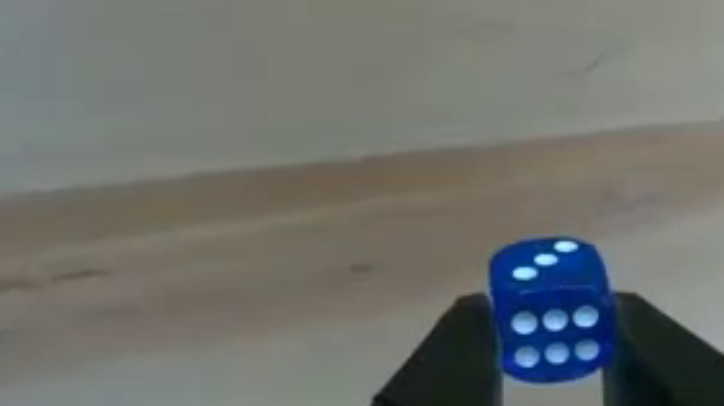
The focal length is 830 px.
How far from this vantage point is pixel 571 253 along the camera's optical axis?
100mm

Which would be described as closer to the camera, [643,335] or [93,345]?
[643,335]

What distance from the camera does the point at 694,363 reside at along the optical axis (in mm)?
80

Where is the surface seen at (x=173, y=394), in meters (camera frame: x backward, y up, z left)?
(-0.144, -0.032, 0.030)

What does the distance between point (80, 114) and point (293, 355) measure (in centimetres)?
5.1

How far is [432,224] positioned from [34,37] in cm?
6.2

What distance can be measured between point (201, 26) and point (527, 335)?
2.39 inches

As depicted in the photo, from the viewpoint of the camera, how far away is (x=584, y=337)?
0.095 m

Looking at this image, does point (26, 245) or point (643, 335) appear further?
point (26, 245)

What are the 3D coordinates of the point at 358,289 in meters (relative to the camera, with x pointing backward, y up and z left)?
(-0.136, -0.014, 0.000)

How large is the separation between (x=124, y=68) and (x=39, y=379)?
2.16 inches

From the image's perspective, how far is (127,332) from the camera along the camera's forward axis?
13.9 cm

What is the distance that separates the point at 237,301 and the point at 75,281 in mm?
24

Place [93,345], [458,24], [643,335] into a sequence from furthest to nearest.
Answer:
[93,345] > [458,24] > [643,335]

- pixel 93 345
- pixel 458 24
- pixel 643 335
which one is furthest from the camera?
pixel 93 345

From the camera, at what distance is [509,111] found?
12.4cm

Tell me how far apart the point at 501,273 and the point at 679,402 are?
32 millimetres

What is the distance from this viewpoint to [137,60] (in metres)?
0.119

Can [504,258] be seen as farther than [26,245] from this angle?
No

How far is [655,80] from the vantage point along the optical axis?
122mm

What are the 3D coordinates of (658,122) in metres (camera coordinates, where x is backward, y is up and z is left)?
(-0.125, 0.013, -0.047)

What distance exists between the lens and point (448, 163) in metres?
0.127

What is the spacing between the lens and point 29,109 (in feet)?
0.400
